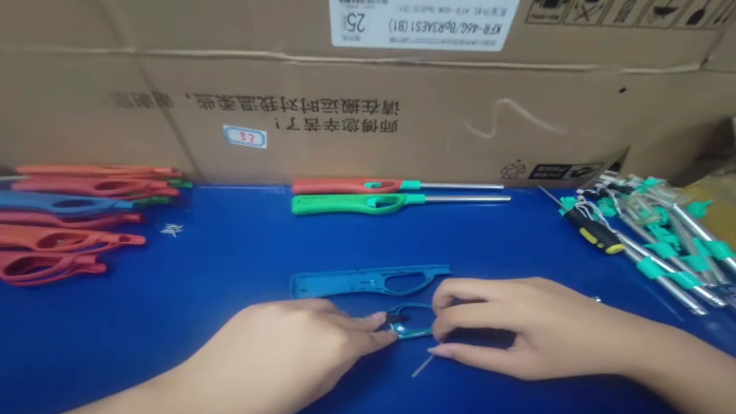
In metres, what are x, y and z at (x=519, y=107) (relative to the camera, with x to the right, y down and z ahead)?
(0.153, -0.128, 0.376)

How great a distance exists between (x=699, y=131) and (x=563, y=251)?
253 mm

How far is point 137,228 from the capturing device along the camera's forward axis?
0.36 meters

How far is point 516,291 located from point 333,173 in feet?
0.95

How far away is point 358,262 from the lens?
1.064 feet

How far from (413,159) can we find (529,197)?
163 mm

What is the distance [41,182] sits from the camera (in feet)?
1.23

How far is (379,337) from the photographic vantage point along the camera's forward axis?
0.22m

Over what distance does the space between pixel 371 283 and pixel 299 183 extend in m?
0.20

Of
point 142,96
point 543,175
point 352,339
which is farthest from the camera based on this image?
point 543,175

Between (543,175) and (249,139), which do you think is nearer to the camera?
(249,139)

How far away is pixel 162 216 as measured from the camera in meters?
0.38

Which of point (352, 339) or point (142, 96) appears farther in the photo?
point (142, 96)

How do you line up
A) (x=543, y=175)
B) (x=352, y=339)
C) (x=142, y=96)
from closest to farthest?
(x=352, y=339) < (x=142, y=96) < (x=543, y=175)

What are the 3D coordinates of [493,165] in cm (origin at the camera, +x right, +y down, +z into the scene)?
(15.3, -6.3, 43.4)

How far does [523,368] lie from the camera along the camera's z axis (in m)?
0.20

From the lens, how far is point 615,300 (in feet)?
1.01

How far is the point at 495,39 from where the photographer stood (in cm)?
32.5

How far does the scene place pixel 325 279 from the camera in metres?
0.30

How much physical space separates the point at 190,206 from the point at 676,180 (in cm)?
64.1

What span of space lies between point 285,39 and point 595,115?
316mm

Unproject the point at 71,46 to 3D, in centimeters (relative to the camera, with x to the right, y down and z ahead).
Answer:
(-25.4, -17.6, 34.2)
